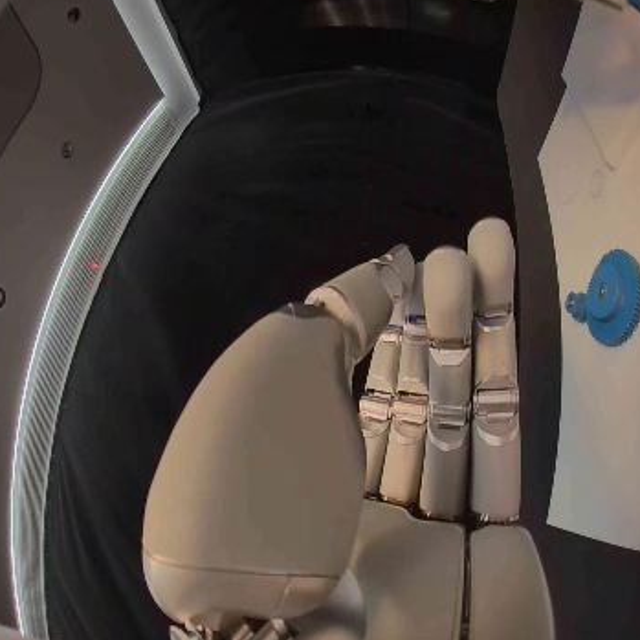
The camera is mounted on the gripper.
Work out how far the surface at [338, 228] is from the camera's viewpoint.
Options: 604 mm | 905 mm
604 mm
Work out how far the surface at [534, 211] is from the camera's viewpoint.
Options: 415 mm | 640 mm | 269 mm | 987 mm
269 mm
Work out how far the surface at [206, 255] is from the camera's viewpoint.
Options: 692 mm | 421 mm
692 mm
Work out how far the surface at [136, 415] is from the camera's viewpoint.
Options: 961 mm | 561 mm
561 mm
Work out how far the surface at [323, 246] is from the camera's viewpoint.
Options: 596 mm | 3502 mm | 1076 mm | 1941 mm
596 mm
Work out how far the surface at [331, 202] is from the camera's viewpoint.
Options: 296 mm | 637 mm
637 mm
